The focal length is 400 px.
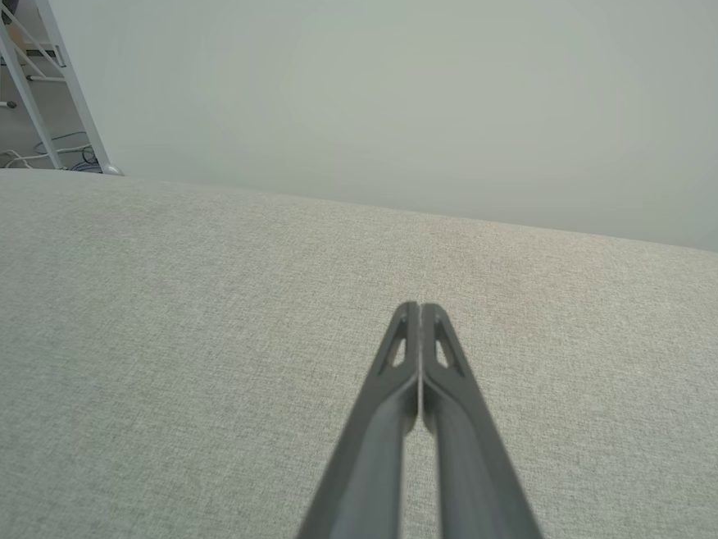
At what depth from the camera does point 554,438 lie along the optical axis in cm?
22.2

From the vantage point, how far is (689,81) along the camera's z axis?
474mm

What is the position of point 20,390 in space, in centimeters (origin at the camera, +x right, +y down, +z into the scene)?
(-20.8, 7.5, 26.3)

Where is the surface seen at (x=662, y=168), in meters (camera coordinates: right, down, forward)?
(0.452, -0.151, 0.548)

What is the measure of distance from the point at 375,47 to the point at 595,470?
56.8 cm

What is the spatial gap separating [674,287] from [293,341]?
344 mm

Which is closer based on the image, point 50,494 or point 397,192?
point 50,494

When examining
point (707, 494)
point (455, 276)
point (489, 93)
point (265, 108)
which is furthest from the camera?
point (265, 108)

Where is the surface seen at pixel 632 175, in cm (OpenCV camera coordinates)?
(41.5, -14.3, 56.6)

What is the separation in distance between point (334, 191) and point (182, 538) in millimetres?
599

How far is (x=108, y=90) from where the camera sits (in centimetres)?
74.1

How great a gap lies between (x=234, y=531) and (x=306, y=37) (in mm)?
603

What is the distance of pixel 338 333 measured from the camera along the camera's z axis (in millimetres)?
290

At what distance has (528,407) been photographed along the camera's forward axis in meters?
0.239

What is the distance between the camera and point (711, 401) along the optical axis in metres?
0.239

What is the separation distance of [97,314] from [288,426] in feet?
0.581

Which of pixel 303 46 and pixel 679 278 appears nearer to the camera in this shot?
pixel 679 278

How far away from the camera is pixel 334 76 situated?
2.004 feet

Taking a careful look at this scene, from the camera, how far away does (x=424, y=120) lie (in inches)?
23.99

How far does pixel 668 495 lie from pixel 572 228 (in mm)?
524

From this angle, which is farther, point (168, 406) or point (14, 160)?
point (14, 160)

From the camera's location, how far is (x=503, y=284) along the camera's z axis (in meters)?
0.338

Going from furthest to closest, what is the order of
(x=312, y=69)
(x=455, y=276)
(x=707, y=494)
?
(x=312, y=69) → (x=455, y=276) → (x=707, y=494)
